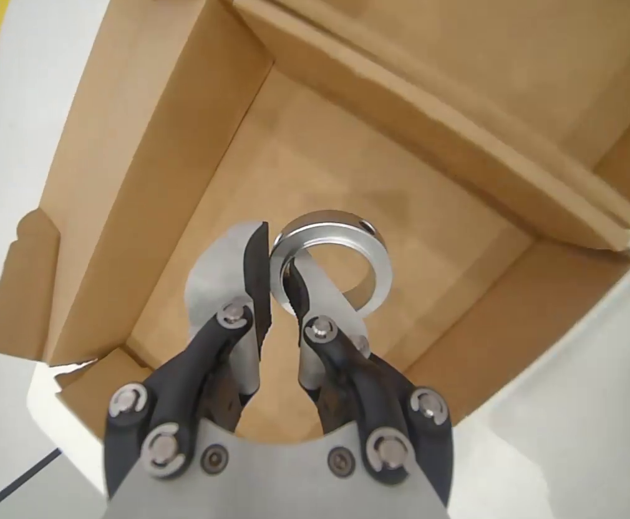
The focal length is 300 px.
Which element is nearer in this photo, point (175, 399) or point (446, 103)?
point (175, 399)

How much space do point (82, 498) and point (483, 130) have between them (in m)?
0.785

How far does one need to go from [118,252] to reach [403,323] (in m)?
0.210

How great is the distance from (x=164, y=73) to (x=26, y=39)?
1.557 meters

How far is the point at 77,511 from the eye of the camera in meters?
0.458

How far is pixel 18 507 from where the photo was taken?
410 millimetres

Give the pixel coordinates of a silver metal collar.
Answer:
(331, 268)

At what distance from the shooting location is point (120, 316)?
0.248 metres

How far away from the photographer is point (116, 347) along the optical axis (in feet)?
0.896

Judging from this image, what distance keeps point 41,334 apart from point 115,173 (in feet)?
0.589

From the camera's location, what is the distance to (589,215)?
124 millimetres

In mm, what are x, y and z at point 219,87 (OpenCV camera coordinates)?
(-59, -108, 176)

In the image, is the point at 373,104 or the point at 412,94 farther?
the point at 373,104

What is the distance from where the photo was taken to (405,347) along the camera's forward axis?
21.7cm

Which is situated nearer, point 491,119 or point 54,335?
point 491,119

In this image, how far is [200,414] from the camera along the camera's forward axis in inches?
2.54

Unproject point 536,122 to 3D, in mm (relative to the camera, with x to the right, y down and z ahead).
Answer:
(126, -78, 176)

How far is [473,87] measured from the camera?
178 mm
